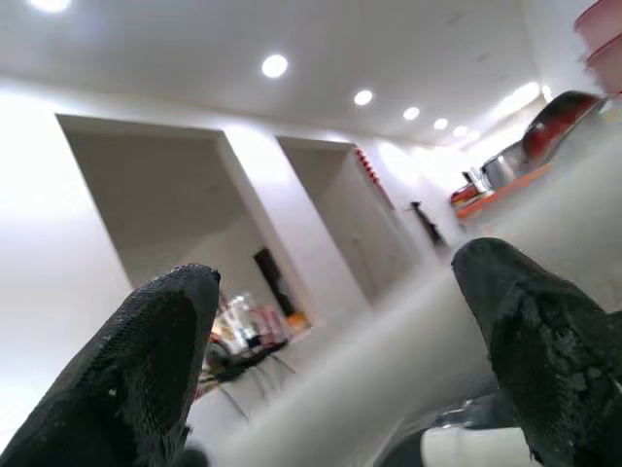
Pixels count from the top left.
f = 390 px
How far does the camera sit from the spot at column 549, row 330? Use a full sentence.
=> The camera sees the spot at column 549, row 330 at a depth of 6.5 cm.
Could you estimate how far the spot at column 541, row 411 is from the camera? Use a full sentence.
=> The photo places the spot at column 541, row 411 at a depth of 6.7 cm.
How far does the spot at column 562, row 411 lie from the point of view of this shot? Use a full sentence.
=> Looking through the camera, the spot at column 562, row 411 is about 6.3 cm away.
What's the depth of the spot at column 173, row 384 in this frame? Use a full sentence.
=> Relative to the camera, the spot at column 173, row 384 sits at a depth of 7.2 cm.
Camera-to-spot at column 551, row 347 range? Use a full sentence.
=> The spot at column 551, row 347 sits 6.4 cm from the camera.
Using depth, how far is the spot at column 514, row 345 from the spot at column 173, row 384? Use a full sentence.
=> A straight line from the spot at column 514, row 345 to the spot at column 173, row 384 would be 6.3 cm long.
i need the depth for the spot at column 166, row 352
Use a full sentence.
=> The z-distance from the camera to the spot at column 166, row 352 is 7.0 cm.
